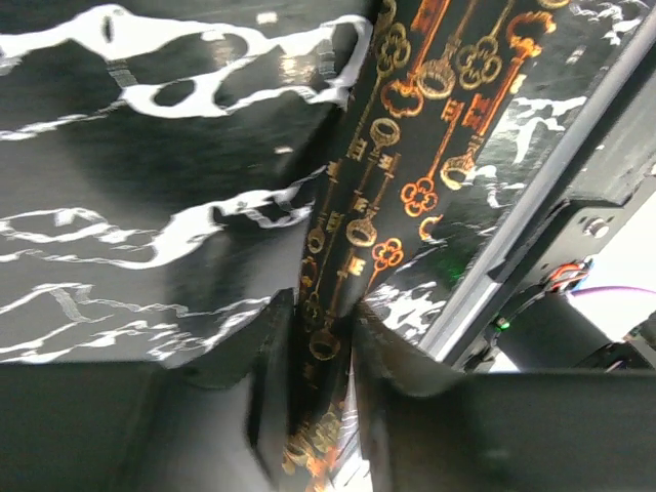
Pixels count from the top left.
Which of the surface at (162, 107) and the surface at (314, 322) is at the front, depth-wise?
the surface at (162, 107)
What's the spatial distance between the surface at (84, 197) and the surface at (149, 186)?
0.7 in
Looking at this photo, would you say the surface at (170, 268) is nearer to the camera than the surface at (282, 375)?
no
For the log: distance between the surface at (162, 107) and the surface at (170, 268)?
2.3 in
